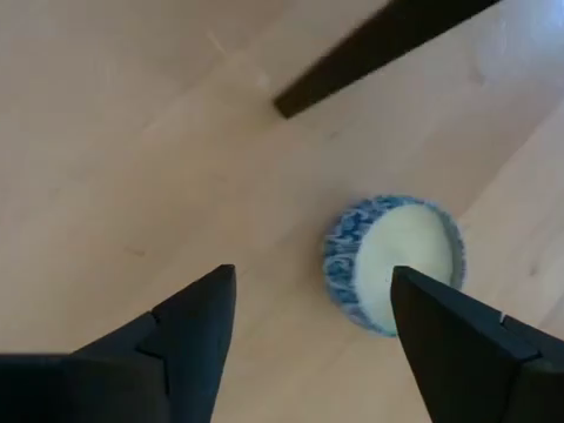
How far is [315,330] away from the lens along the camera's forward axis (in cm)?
18.4

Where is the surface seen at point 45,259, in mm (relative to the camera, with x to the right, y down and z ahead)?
(-92, 18, 145)

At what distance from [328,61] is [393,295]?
7.7 centimetres

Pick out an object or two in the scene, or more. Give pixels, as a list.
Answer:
- cup (394, 263)

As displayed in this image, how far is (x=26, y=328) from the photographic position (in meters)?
0.144

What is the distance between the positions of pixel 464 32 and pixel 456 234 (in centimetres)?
11.6

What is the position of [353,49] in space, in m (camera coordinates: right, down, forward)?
(0.021, -0.048, 0.114)

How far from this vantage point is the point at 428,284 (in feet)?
0.295

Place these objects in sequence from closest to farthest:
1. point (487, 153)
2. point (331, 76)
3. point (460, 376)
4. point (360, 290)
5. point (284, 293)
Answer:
point (460, 376) < point (331, 76) < point (360, 290) < point (284, 293) < point (487, 153)

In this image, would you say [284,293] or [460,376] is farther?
[284,293]

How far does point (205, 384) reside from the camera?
0.254 feet

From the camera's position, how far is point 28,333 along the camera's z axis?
14.4 cm

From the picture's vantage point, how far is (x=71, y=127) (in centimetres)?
14.7

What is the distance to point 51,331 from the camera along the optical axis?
14.6 centimetres

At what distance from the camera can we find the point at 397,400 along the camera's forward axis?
20.1 centimetres

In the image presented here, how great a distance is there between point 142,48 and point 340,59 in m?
0.084

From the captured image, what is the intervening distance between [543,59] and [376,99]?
0.391 ft

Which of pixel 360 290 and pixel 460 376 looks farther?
pixel 360 290
